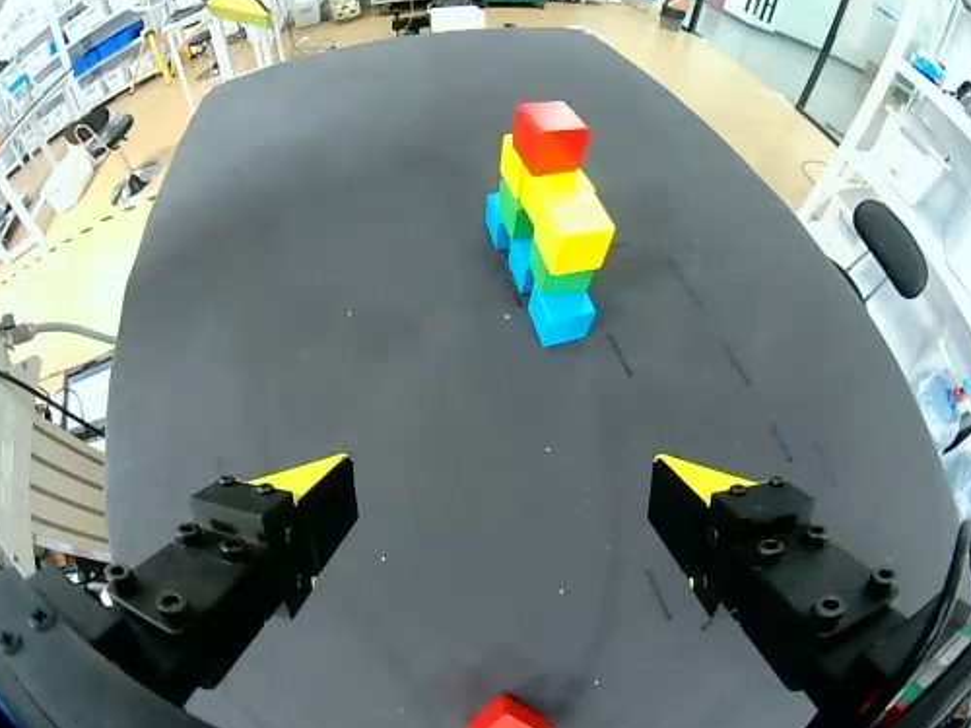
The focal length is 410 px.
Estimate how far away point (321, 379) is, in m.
0.23
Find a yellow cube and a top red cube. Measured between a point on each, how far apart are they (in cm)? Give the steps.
Yellow cube: at (575, 230), depth ≈ 19.1 cm
Top red cube: at (550, 136), depth ≈ 19.1 cm
Offset in the image plane ≈ 5.0 cm
Depth offset = 19.1 - 19.1 = 0.0 cm
Straight-line distance = √(offset in the image plane² + depth offset²) = √(5.0² + 0.0²) = 5.0 cm
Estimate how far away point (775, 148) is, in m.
1.79
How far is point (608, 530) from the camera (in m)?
0.20
